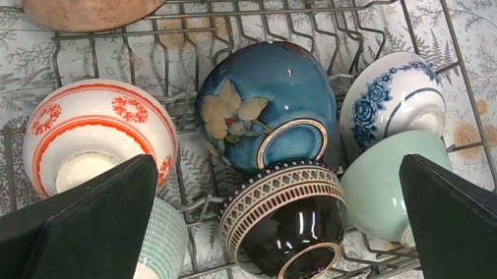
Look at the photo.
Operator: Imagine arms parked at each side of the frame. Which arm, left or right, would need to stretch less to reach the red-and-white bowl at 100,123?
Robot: Left
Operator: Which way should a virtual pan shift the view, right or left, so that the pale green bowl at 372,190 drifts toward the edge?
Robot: Left
